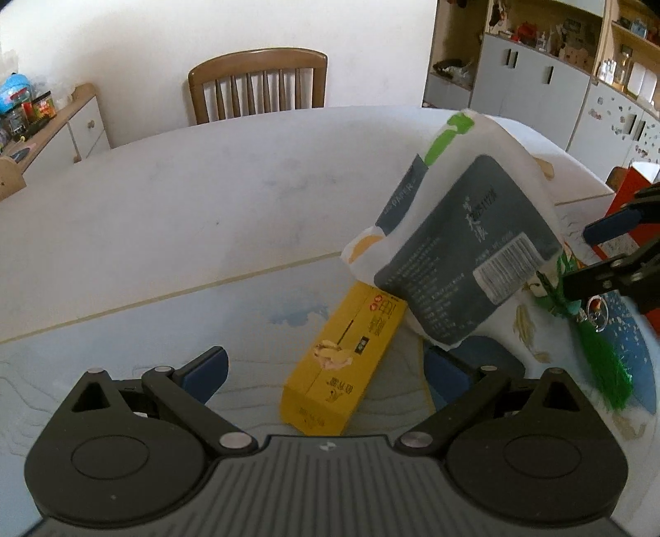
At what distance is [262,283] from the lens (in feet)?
0.674

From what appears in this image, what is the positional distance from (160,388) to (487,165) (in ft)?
0.457

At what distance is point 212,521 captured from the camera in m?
0.035

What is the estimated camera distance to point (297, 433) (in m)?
0.141

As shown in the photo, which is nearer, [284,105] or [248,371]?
[248,371]

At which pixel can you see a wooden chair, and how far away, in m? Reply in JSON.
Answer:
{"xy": [260, 60], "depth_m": 0.814}

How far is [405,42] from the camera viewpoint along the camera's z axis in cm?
98.1

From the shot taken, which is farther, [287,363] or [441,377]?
[287,363]

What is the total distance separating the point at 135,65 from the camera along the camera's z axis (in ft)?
2.265

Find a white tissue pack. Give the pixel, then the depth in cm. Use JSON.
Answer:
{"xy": [466, 239], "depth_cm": 12.5}

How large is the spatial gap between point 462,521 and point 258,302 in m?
0.176

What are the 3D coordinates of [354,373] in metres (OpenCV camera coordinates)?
(0.012, 0.044, 0.132)

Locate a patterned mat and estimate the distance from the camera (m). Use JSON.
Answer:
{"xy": [123, 351], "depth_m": 0.163}

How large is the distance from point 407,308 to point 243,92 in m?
1.038

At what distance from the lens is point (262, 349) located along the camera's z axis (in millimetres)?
173

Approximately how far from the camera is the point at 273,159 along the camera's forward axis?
1.053 feet

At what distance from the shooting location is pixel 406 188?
0.141 metres

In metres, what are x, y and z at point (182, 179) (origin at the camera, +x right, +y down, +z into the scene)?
(-0.155, -0.101, 0.293)

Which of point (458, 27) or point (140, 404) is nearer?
point (140, 404)

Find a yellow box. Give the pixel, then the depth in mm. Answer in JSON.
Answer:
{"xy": [342, 367], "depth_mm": 133}

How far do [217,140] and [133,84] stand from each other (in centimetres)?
78.3
